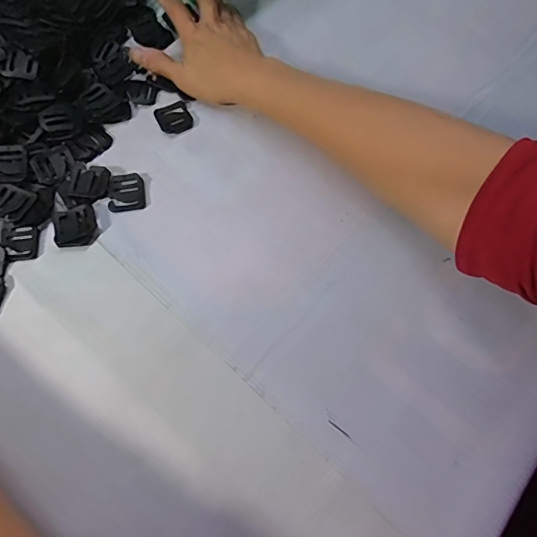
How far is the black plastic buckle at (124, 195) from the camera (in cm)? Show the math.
Endpoints: (127, 173), (127, 211)
Physical size ≈ 3.3 cm
Size in pixels = 211 − 173 = 38 px
Focal length ≈ 430 px
Depth = focal length × physical size ÷ size in pixels = 430 × 3.3 ÷ 38 = 37.3 cm
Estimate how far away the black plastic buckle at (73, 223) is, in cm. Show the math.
Endpoints: (53, 227), (98, 227)
Physical size ≈ 3.7 cm
Size in pixels = 98 − 53 = 45 px
Depth = focal length × physical size ÷ size in pixels = 430 × 3.7 ÷ 45 = 35.4 cm
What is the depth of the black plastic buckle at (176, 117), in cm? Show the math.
Endpoints: (159, 126), (190, 113)
Physical size ≈ 3.1 cm
Size in pixels = √((190 − 159)² + (126 − 113)²) = 34 px
Depth = focal length × physical size ÷ size in pixels = 430 × 3.1 ÷ 34 = 39.2 cm
